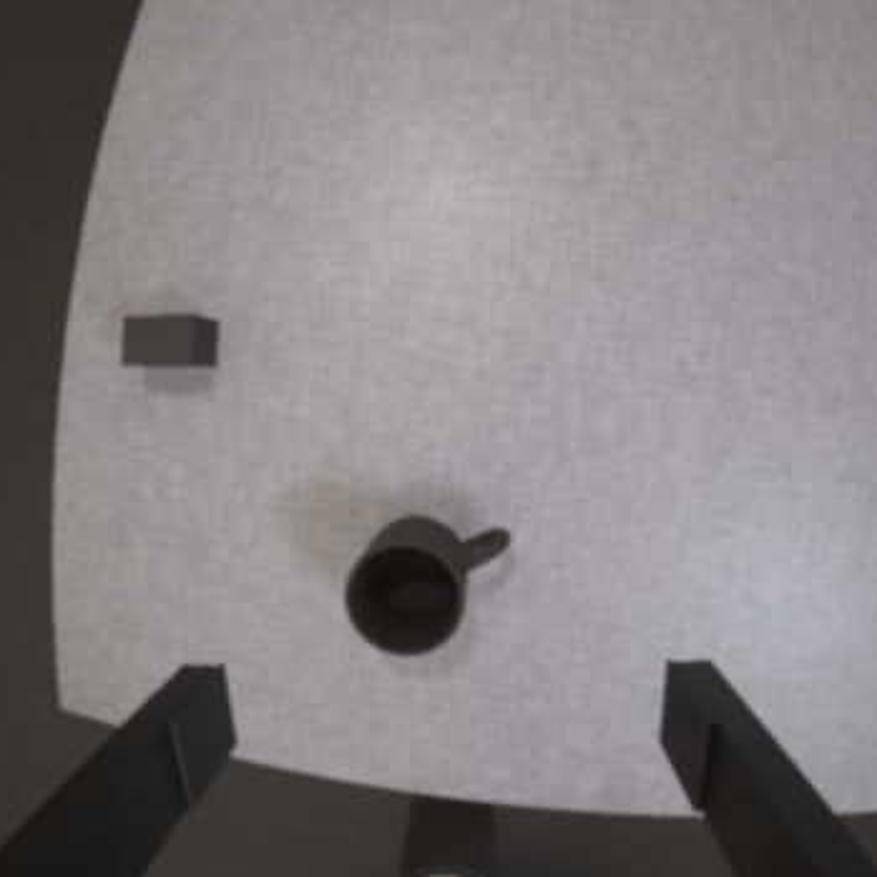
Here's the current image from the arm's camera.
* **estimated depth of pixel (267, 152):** 44.1 cm
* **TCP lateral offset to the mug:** 3.7 cm to the left
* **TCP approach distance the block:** 29.1 cm
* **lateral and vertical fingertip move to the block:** 20.3 cm to the left; 10.8 cm up
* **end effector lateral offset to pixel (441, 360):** 1.8 cm to the left
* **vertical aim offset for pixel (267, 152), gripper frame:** 25.5 cm up
